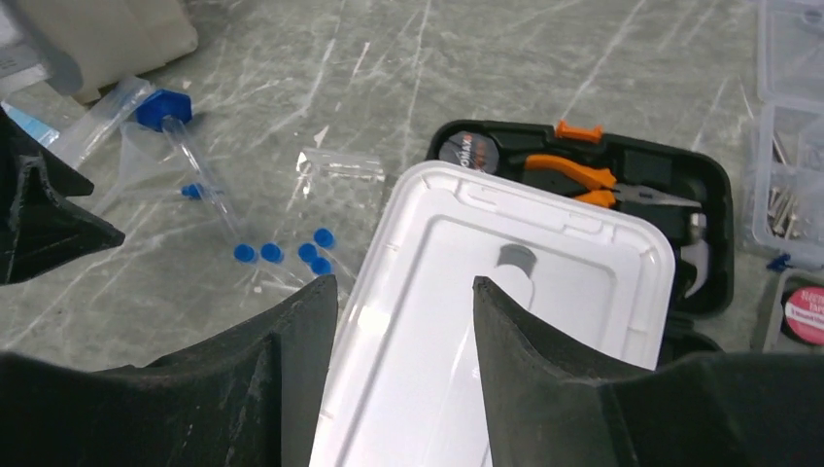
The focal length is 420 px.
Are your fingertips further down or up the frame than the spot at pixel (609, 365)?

Up.

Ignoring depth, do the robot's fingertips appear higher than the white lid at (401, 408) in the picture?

Yes.

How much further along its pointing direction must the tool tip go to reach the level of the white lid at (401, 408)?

Approx. 1.7 cm.

